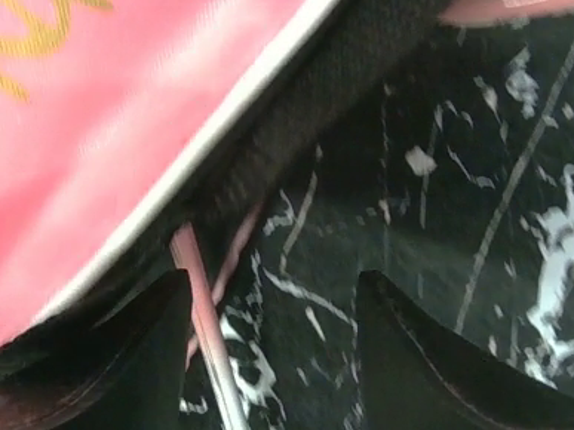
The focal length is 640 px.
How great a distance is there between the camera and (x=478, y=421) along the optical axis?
66 millimetres

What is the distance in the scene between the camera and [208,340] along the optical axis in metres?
0.218

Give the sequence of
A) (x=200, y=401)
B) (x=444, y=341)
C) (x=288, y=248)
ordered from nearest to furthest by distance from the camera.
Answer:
(x=444, y=341)
(x=288, y=248)
(x=200, y=401)

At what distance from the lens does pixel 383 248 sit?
174 mm

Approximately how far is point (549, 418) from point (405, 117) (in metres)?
0.095

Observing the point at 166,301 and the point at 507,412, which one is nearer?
the point at 507,412

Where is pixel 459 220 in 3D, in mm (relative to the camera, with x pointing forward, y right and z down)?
(161, 43, 1)

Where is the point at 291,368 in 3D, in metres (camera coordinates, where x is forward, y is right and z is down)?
(0.210, 0.001, 0.050)

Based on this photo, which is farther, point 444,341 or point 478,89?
point 478,89

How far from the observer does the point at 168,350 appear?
0.365 ft

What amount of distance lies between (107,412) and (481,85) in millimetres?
107

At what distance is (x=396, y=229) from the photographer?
16.9cm

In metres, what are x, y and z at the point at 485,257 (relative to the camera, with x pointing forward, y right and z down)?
(0.163, 0.050, 0.011)

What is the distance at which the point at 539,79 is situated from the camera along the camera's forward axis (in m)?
0.138

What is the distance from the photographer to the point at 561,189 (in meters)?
0.147

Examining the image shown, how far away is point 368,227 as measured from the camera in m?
0.173

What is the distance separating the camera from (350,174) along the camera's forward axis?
0.167m

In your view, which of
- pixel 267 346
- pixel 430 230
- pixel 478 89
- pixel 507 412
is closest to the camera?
pixel 507 412

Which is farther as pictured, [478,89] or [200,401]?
[200,401]

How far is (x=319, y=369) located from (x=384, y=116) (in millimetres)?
90

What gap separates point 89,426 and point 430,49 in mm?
110

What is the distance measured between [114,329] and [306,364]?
11.1 centimetres
